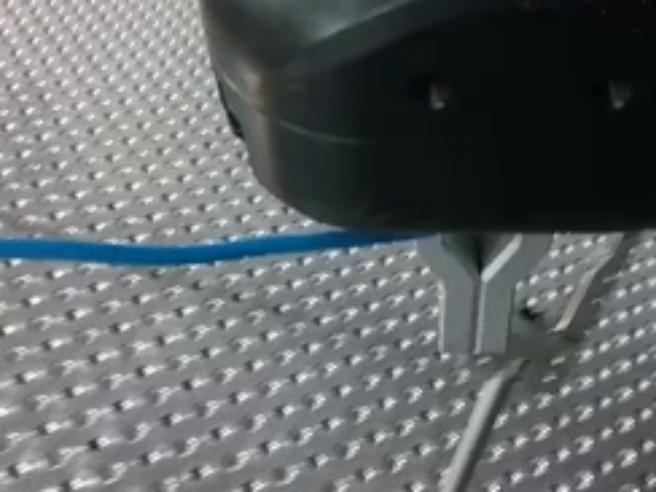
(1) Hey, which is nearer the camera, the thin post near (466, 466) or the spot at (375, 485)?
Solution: thin post near (466, 466)
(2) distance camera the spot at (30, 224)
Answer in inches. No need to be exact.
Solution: 16
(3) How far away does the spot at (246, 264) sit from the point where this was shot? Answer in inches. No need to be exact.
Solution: 16
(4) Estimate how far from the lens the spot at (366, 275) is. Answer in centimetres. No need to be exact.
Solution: 42
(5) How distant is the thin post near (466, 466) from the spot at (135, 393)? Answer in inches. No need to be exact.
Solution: 6
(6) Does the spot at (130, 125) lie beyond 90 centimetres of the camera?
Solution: No.
